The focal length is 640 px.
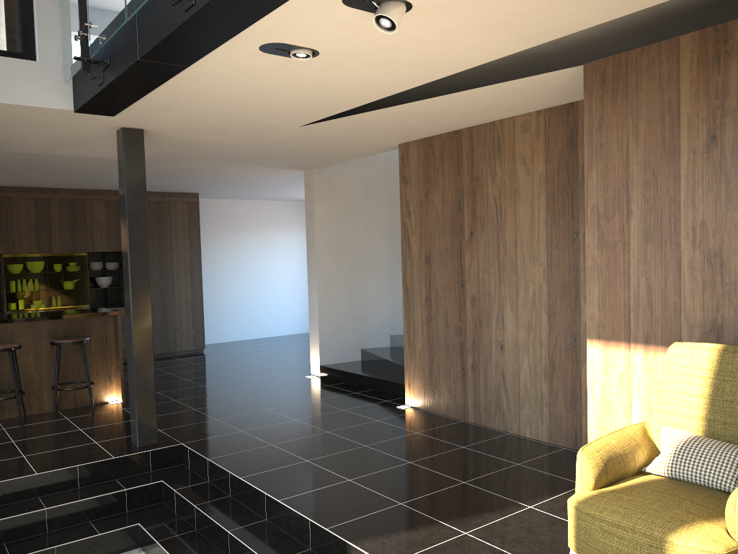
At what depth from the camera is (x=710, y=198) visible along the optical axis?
3.31 m

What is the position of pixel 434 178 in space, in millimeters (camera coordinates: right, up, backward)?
(631, 1025, -6113)

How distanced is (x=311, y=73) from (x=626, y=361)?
2542 mm

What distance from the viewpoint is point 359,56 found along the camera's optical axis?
3.59 meters

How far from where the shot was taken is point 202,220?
11.8m

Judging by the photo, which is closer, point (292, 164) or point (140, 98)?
point (140, 98)

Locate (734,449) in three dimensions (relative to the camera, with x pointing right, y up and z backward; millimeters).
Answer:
(1633, -728, -2853)

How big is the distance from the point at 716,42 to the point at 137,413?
16.1ft

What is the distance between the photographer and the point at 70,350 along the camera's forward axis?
6.95 metres

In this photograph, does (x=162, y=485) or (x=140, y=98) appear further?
(x=162, y=485)

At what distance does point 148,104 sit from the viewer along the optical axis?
4.57m

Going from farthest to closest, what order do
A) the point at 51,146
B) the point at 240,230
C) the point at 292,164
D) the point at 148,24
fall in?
the point at 240,230
the point at 292,164
the point at 51,146
the point at 148,24

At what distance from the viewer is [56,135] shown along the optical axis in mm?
5552

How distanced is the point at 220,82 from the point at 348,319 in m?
4.84

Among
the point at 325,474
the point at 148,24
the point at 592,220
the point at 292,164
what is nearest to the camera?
the point at 148,24

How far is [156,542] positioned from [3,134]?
143 inches

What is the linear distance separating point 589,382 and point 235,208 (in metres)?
9.32

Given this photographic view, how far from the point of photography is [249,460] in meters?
5.00

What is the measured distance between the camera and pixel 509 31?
325cm

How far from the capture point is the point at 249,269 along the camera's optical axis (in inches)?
486

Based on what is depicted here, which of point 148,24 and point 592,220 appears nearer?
point 148,24

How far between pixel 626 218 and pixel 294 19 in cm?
214

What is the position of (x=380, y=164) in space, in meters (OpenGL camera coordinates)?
(0.16, 1.63, -8.57)
